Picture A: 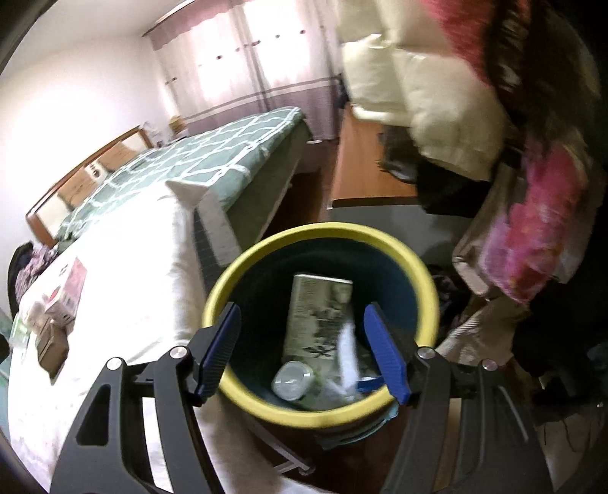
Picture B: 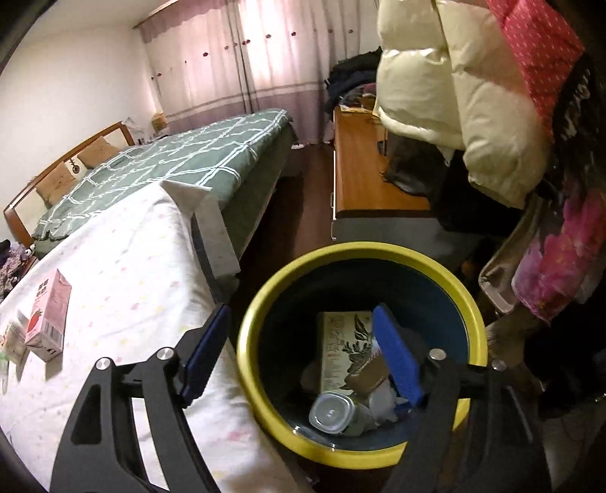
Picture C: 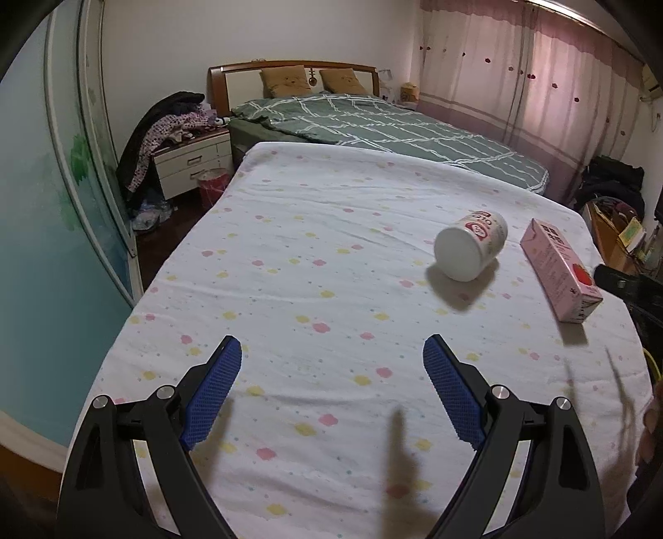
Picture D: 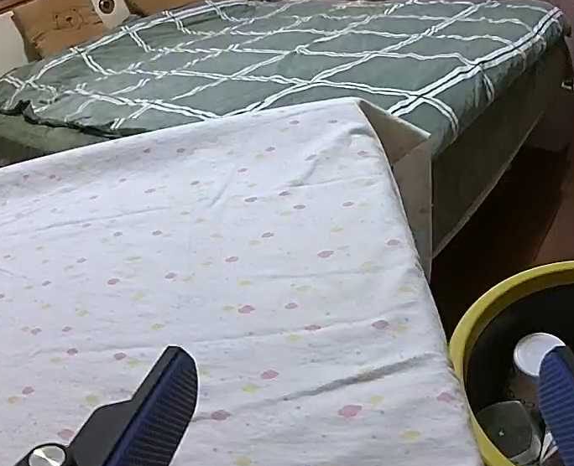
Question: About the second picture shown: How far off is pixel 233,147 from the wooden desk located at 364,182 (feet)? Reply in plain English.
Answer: distance from the wooden desk located at 364,182 to pixel 233,147 is roughly 2.5 feet

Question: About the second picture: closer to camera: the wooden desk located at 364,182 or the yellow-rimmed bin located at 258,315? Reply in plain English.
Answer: The wooden desk located at 364,182 and the yellow-rimmed bin located at 258,315 differ in depth, and the closer of them is the yellow-rimmed bin.

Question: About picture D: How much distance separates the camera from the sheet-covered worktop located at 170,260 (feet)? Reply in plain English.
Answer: The sheet-covered worktop located at 170,260 has a depth from the camera of 1.4 feet.

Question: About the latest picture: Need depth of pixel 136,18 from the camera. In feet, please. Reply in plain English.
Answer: The range from the camera to pixel 136,18 is 8.5 feet.

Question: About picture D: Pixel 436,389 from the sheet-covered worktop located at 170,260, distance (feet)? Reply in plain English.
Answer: A straight line from pixel 436,389 to the sheet-covered worktop located at 170,260 would be 0.8 feet long.

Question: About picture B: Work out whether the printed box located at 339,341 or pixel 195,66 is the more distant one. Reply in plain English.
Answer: Between the printed box located at 339,341 and pixel 195,66, the one lying at greater depth is pixel 195,66.

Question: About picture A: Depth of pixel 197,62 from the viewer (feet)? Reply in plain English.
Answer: The camera is separated from pixel 197,62 by 7.1 feet.

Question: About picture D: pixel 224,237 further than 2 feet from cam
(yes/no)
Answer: no

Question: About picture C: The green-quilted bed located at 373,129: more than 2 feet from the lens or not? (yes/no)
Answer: yes

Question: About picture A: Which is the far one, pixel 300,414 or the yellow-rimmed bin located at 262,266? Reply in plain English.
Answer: From the camera's viewpoint, the farther of pixel 300,414 and the yellow-rimmed bin located at 262,266 is the yellow-rimmed bin located at 262,266.

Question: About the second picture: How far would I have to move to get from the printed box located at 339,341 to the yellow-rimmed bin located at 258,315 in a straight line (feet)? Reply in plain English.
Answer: Between the printed box located at 339,341 and the yellow-rimmed bin located at 258,315, the distance is 0.4 feet.

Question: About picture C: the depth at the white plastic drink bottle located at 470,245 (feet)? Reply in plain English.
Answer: Relative to the camera, the white plastic drink bottle located at 470,245 sits at a depth of 0.6 feet.

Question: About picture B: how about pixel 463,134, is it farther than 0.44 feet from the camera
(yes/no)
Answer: yes

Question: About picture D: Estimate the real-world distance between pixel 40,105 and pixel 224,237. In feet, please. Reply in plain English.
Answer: The 3D distance between pixel 40,105 and pixel 224,237 comes to 5.8 feet.

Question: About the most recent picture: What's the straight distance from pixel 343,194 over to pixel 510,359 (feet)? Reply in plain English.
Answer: The distance of pixel 343,194 from pixel 510,359 is about 0.7 feet.

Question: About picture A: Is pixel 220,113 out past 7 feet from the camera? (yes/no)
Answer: yes

